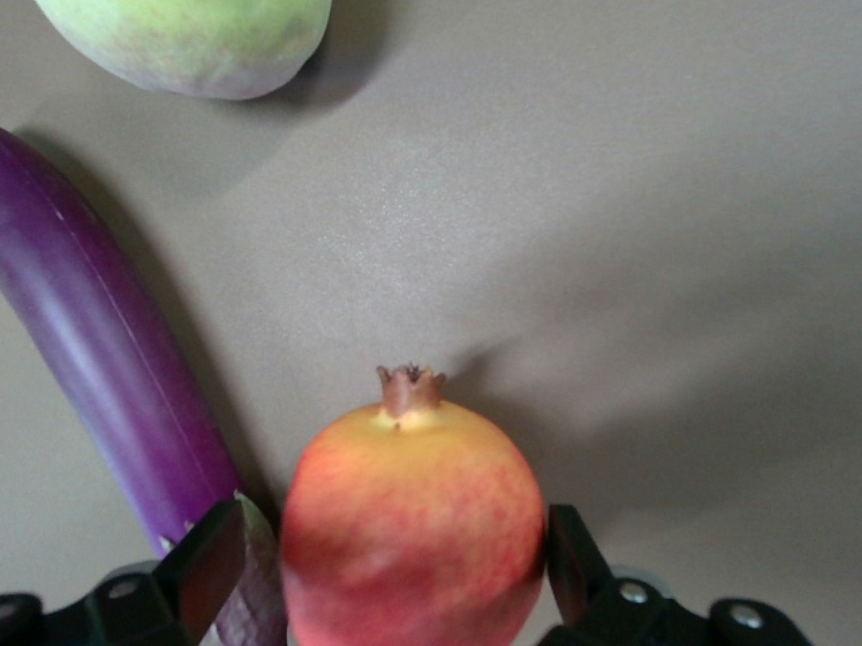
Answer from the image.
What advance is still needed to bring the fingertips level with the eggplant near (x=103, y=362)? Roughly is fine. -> The approach-axis offset between the TCP and the eggplant near (x=103, y=362) is 2 cm.
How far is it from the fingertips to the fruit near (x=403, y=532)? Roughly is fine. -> The gap between the jaw tips and the fruit near (x=403, y=532) is about 4 cm.
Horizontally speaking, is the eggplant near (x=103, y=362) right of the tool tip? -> nope
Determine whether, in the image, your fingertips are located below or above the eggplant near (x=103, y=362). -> In the image, the fingertips are below the eggplant near (x=103, y=362).
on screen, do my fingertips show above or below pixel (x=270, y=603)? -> In the 2D image, the fingertips are above pixel (x=270, y=603).
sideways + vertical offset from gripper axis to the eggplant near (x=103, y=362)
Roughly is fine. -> The sideways and vertical offset from the gripper's axis to the eggplant near (x=103, y=362) is 10 cm to the left and 5 cm up.
